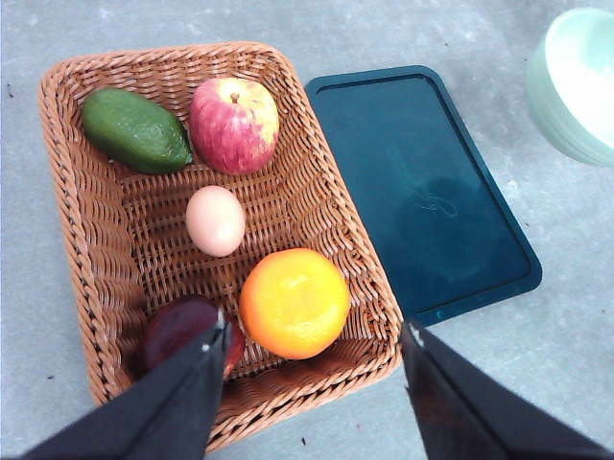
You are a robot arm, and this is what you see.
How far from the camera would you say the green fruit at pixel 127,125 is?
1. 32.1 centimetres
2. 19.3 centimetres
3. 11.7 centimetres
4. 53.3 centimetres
1
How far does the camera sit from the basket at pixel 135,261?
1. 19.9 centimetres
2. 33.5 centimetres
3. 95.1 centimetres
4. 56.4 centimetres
2
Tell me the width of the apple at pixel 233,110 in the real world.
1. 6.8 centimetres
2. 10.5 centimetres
1
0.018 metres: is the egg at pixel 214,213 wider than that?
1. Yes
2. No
1
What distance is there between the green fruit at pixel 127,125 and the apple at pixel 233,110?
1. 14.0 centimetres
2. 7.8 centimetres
2
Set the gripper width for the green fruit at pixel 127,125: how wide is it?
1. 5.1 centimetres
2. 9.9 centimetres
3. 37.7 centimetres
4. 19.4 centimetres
1
